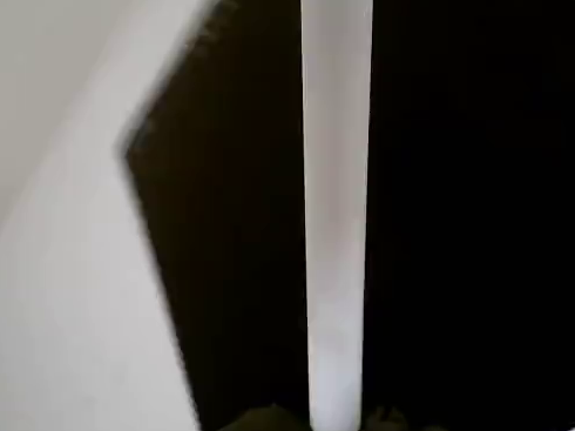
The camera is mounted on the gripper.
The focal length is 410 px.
> Please tell me the depth of the spot at (44, 154) as seen from the camera. [millimetres] Answer in JSON.
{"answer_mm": 412}
> What depth does the camera see the spot at (54, 424) at, in millimetres? Answer in JSON.
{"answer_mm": 278}
> Camera distance of the spot at (243, 41), in millimetres? Answer in JSON.
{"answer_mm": 244}
